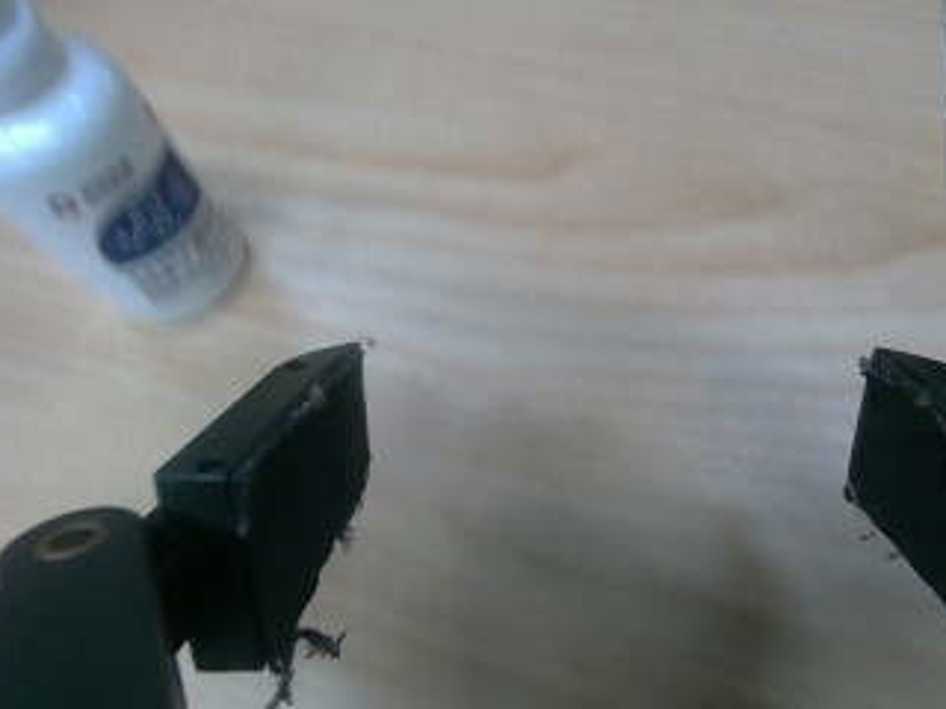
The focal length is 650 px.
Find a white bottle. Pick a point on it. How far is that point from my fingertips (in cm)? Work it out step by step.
Where the fingertips would meet: pixel (596, 391), depth: about 11.2 cm
White bottle: pixel (42, 134), depth: about 9.9 cm
Forward = object depth - fingertip depth = 9.9 - 11.2 = -1.3 cm
Right of the fingertips: about -8.7 cm
Down from the fingertips: about -4.1 cm
Distance = sqrt(forward^2 + right^2 + down^2) = sqrt((-1.3)^2 + (-8.7)^2 + (-4.1)^2) = 9.7 cm
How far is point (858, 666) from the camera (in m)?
0.111
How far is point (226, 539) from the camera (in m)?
0.064
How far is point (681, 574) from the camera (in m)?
0.118
